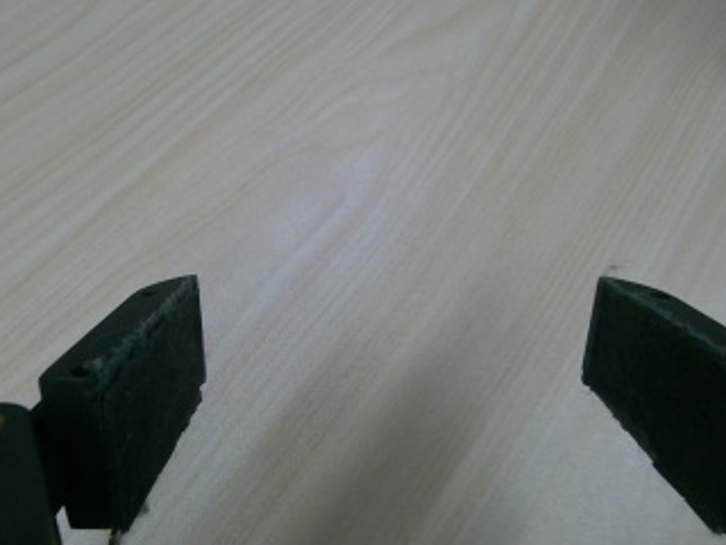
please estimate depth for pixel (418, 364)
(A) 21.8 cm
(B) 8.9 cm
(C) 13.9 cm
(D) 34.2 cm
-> C
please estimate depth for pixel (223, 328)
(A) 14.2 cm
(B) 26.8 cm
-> A
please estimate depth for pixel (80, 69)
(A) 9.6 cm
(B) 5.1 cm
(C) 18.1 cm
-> C
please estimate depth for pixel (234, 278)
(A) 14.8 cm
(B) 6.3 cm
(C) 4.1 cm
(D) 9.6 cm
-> A
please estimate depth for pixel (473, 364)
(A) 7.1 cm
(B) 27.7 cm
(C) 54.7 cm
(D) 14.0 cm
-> D
